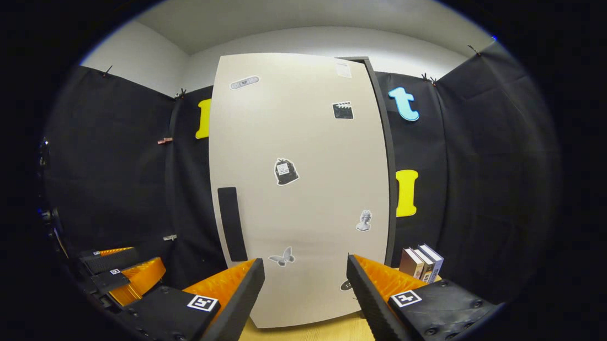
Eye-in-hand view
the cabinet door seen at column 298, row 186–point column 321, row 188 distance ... 2.1 centimetres
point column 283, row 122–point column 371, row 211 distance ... 13.3 centimetres
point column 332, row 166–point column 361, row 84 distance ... 11.7 centimetres
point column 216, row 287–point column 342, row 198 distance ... 13.7 centimetres
